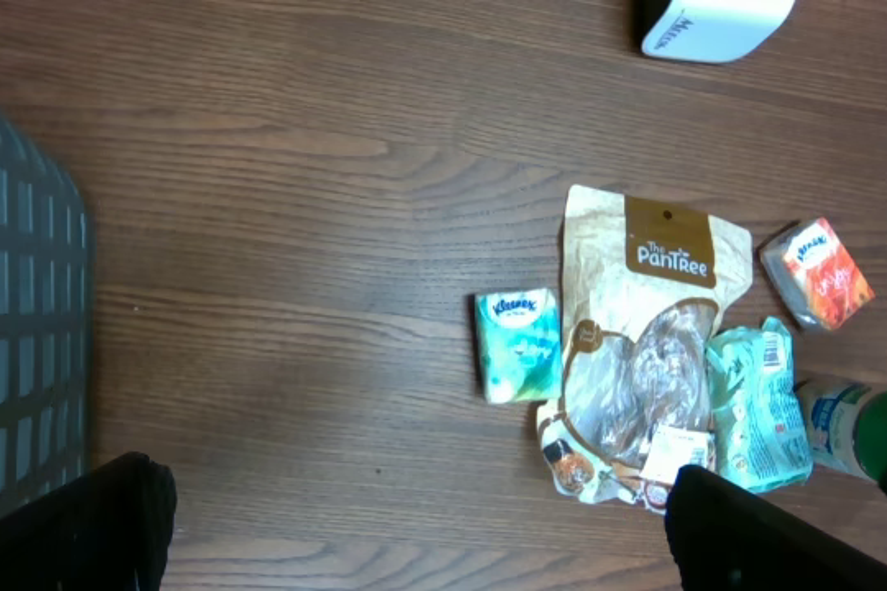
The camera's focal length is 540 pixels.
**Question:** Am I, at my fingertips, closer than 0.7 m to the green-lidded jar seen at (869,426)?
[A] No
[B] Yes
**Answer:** B

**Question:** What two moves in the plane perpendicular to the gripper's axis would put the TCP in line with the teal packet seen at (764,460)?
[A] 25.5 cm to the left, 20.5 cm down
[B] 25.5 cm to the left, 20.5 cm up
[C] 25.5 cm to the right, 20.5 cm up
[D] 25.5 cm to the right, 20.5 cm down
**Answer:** D

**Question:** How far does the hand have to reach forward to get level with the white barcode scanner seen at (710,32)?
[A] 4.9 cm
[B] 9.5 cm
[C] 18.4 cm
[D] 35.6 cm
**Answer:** D

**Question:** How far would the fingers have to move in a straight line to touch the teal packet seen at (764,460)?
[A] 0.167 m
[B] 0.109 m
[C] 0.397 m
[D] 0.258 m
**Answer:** C

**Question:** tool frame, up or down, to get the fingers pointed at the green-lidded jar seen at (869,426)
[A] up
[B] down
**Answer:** B

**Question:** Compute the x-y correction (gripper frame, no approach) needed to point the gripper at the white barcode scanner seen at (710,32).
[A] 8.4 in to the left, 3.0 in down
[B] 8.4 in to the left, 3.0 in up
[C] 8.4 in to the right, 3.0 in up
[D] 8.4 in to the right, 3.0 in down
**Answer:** C

